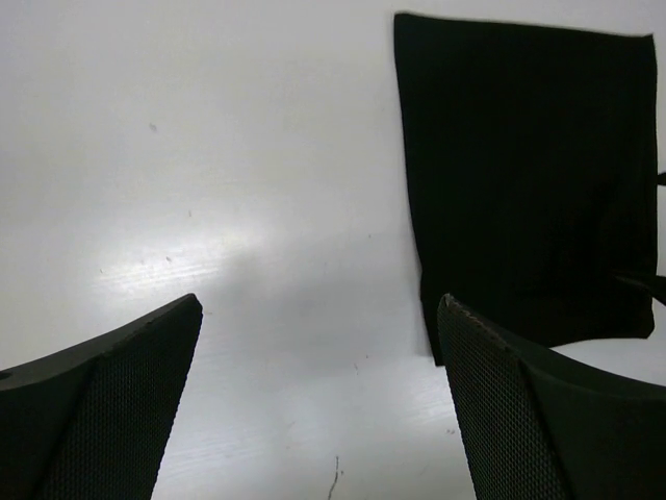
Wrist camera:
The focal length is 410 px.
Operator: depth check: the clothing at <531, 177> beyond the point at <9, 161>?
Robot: Yep.
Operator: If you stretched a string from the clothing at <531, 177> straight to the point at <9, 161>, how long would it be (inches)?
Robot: 19.1 in.
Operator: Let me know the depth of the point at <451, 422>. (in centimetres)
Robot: 40.7 cm.
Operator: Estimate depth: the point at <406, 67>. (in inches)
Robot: 16.1 in.
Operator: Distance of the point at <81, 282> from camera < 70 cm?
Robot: Yep.
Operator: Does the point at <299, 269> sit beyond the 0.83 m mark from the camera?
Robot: Nope.
